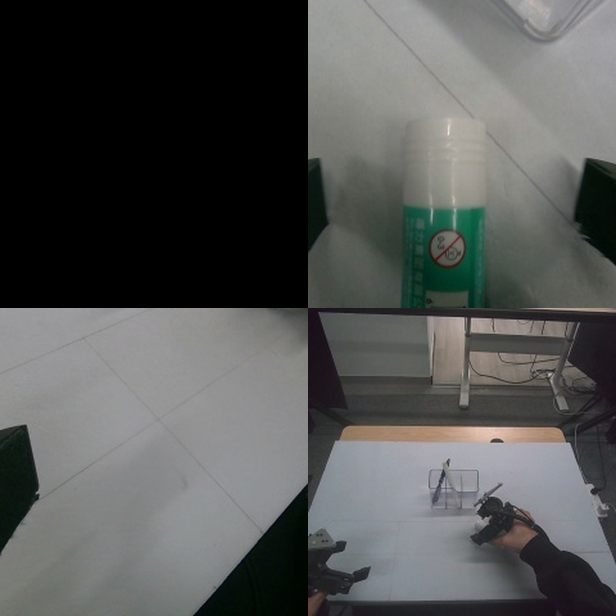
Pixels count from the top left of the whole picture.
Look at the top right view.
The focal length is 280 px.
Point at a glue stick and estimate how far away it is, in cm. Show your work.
Position in the image: (444, 212)
Edge pixels: (403, 212), (485, 213)
Size in the image = √((485 − 403)² + (213 − 212)²) = 82 px
True size ≈ 2.4 cm
Distance from the camera = focal length × true size ÷ size in the image = 280 × 2.4 ÷ 82 = 8.2 cm
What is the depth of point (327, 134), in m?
0.11
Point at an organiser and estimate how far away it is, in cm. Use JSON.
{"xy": [544, 15], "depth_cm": 10.7}
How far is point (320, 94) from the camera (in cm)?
10.8
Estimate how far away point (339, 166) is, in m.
0.10
